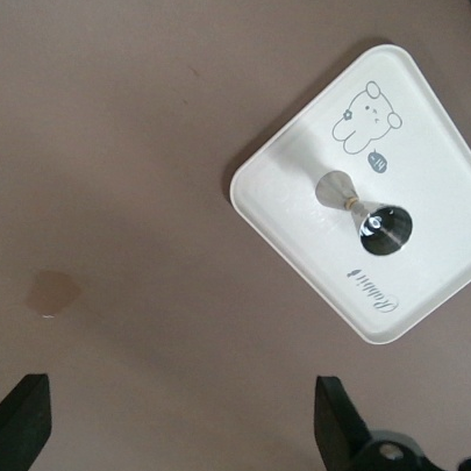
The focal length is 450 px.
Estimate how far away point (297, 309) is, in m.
0.54
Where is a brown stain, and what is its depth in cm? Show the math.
Location: (54, 292)
Endpoints: (31, 283), (71, 303)
Apparent size = sqrt((71 - 31)^2 + (303 - 283)^2) = 45 px
Real size: about 4.7 cm
Distance = focal length * real size / apparent size = 450 * 4.7 / 45 = 47.0 cm
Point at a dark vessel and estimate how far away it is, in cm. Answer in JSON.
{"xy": [380, 228], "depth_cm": 37.6}
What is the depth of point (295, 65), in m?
0.42
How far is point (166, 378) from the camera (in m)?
0.56
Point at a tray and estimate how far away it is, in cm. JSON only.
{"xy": [452, 262], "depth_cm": 54.2}
